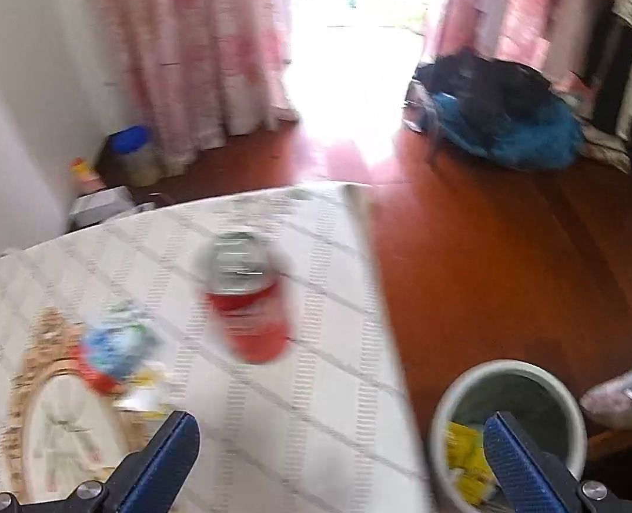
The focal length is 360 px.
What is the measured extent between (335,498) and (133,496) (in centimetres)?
22.9

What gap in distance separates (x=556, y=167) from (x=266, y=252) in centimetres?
128.4

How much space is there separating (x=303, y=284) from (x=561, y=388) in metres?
0.421

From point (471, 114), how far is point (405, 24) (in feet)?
5.378

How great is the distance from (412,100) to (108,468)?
1504 mm

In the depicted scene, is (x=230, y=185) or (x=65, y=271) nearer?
(x=65, y=271)

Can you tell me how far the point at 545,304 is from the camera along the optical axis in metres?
0.809

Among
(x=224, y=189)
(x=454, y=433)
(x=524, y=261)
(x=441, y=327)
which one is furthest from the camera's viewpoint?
(x=224, y=189)

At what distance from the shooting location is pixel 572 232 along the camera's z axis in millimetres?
958

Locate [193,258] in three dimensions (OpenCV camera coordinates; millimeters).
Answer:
(-137, -1, 385)

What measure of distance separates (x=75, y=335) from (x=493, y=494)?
67.7 centimetres

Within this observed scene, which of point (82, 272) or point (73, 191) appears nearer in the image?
point (82, 272)

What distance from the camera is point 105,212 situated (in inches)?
36.63

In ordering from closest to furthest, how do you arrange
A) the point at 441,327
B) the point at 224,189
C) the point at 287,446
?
the point at 287,446 < the point at 441,327 < the point at 224,189

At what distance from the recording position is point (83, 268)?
386mm

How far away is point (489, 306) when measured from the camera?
2.672ft

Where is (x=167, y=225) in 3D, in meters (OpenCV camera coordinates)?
(-0.184, -0.043, 0.418)

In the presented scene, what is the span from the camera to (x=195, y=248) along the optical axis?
394mm

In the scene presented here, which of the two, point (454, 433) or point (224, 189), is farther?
point (224, 189)

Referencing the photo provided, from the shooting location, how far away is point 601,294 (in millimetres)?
815

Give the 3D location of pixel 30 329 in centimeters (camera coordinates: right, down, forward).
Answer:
(-35.7, 7.3, 33.6)

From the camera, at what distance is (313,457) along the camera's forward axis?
258 millimetres

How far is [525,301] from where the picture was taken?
0.818 metres
